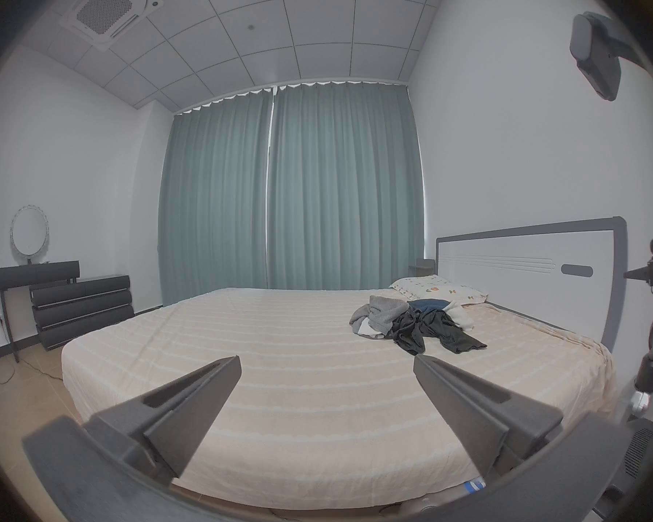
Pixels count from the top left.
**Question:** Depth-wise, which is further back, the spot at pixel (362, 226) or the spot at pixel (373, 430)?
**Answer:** The spot at pixel (362, 226), I'd say.

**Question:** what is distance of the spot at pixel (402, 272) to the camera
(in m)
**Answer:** The depth is 1.95 m.

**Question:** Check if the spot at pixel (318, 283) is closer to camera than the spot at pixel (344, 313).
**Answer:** no

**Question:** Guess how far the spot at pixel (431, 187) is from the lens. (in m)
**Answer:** 1.68 m, roughly.

